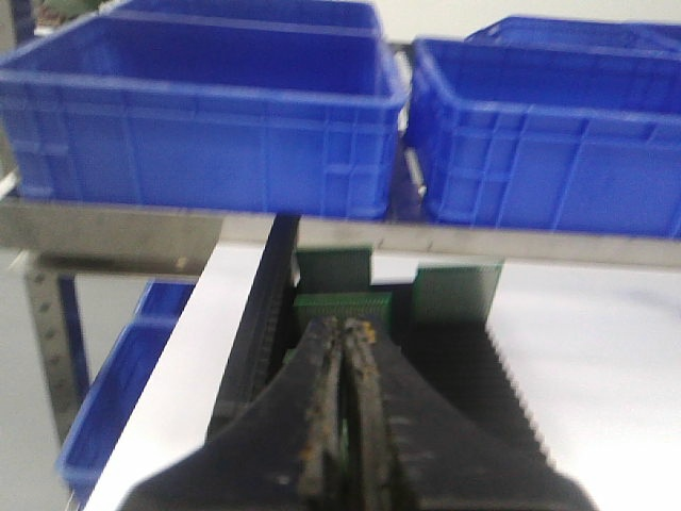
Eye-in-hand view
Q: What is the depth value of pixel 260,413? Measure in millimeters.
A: 80 mm
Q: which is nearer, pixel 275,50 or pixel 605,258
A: pixel 605,258
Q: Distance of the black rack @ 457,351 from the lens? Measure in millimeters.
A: 384 mm
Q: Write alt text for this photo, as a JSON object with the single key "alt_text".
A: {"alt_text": "A dark gripper over a black slotted rack with thin green boards on a white table, with blue plastic crates behind."}
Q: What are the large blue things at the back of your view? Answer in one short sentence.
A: They are open plastic crates.
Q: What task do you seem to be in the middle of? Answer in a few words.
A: Handling green boards in a black rack
